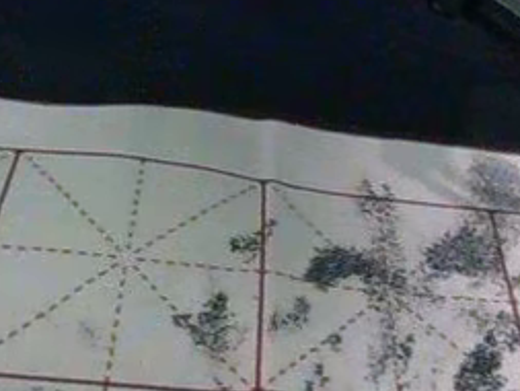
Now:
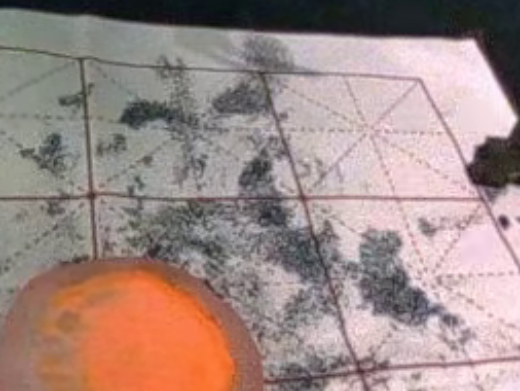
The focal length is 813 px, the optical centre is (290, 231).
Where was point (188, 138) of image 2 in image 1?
[390, 308]
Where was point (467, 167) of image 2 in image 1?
out of view
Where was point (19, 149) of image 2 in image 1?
[172, 313]
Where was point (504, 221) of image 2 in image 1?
out of view
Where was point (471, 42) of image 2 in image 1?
out of view
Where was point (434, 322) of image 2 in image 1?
out of view
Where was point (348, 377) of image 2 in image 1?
out of view
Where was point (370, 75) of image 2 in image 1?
out of view
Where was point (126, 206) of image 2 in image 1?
out of view
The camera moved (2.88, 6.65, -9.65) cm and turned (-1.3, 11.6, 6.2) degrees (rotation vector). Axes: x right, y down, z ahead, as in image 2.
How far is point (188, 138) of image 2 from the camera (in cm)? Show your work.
Match in image 1: (390, 308)
Lens distortion: small
With the camera's turn undone = (390, 308) rotated by (1.3, -11.6, -6.2) degrees = (232, 287)
Shift in y = 287 - 138 = 149 px
Pixels from centre = 287 - 231 = 56 px
Depth = (focal length * move down - pixels from centre * move ahead) / shift = (813 * 6.65 - 56 * (-9.65)) / 149 = (5406.45 - (-540.4)) / 149 = 5946.85 / 149 = 39.9 cm
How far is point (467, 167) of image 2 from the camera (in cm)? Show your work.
Match in image 1: out of view, so can't triangulate
Depth ≈ 42.9 cm
